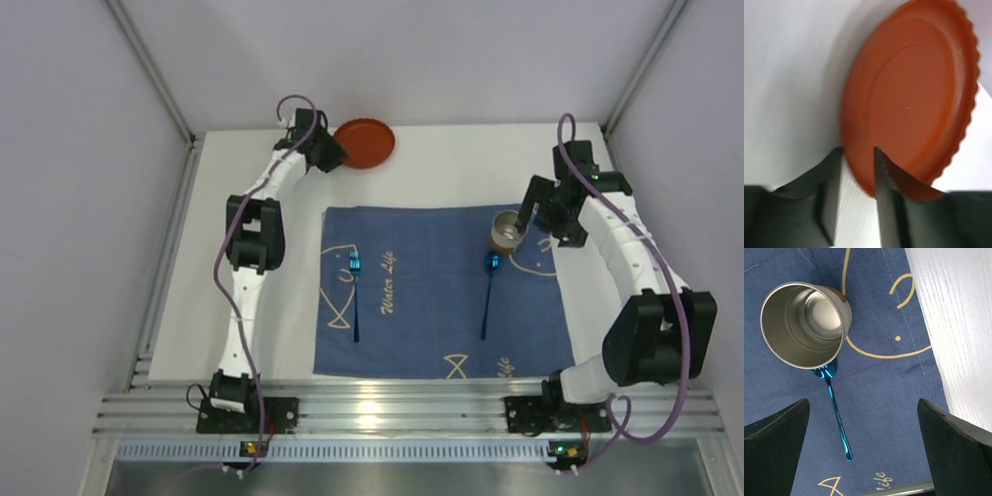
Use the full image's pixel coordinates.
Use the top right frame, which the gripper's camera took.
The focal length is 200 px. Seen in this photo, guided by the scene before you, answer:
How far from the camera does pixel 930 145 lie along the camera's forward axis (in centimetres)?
21.8

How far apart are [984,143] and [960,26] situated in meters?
0.205

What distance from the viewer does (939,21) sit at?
0.177 metres

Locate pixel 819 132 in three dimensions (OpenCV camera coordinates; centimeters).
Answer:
(-3.1, 0.6, 12.8)

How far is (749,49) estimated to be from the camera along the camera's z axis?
0.091 m

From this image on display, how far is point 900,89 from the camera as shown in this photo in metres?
0.168

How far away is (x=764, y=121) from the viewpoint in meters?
0.104

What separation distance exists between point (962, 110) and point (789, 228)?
22.4cm

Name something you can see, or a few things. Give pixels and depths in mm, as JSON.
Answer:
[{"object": "plate", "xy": [909, 98], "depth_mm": 178}, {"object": "white table", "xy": [754, 77], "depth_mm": 96}]

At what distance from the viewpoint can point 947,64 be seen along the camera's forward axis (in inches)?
7.94

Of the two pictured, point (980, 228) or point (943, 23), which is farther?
point (943, 23)

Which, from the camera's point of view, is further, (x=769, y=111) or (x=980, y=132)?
(x=980, y=132)

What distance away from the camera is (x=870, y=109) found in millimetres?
152

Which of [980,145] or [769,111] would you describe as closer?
[769,111]

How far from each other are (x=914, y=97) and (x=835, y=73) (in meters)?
0.085

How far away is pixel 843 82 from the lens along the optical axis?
0.130 metres

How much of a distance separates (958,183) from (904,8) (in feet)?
0.831

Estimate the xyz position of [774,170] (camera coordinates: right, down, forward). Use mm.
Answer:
(-55, 28, 115)
